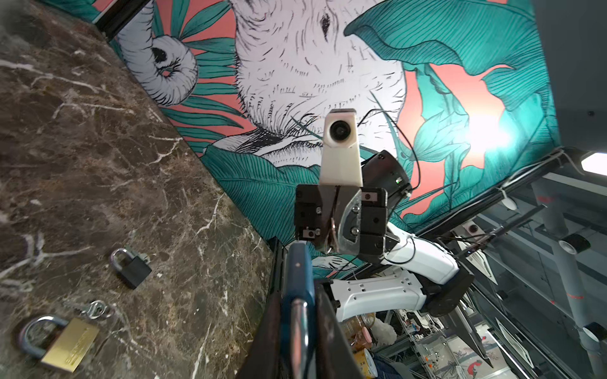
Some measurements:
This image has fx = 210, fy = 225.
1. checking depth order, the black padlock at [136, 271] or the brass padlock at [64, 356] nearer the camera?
The brass padlock.
